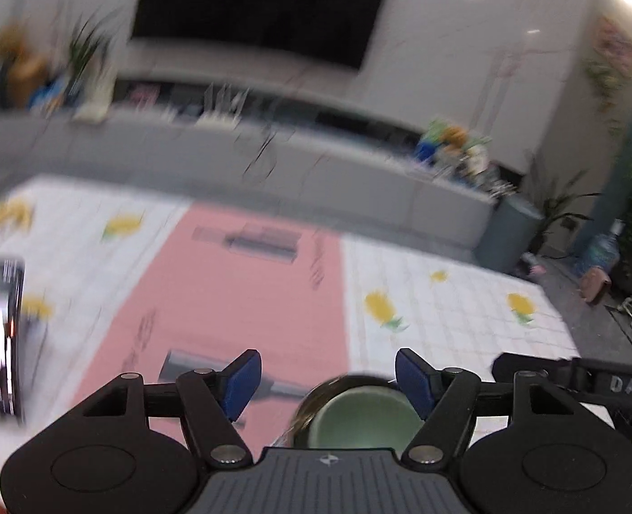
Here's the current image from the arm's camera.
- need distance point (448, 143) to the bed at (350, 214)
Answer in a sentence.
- This image doesn't seem to have a bed in it.
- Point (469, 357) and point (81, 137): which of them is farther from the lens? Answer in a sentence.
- Point (81, 137) is further away.
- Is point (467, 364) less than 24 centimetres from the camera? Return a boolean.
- False
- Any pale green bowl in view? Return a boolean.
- True
